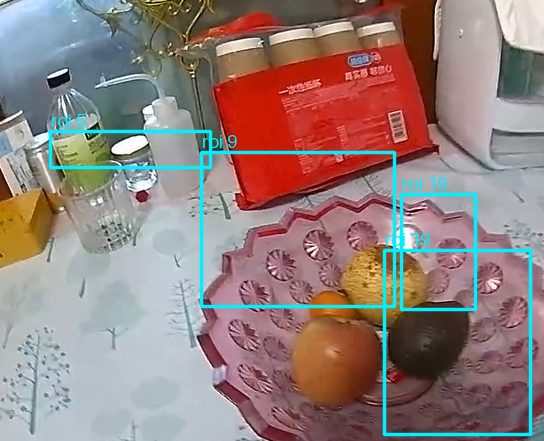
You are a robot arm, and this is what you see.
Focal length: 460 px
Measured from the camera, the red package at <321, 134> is 21 in away.
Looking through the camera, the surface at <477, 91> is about 22 in away.
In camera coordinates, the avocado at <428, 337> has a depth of 12 in.
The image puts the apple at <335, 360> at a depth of 12 in.
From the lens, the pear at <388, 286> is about 14 in away.
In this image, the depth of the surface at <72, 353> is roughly 16 in.
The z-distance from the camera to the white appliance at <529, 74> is 20 in.
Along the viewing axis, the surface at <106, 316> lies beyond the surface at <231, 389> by 7 in.
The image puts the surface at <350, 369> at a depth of 12 in.
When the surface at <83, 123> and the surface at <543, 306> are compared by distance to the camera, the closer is the surface at <543, 306>.
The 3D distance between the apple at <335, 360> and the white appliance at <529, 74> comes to 19 in.
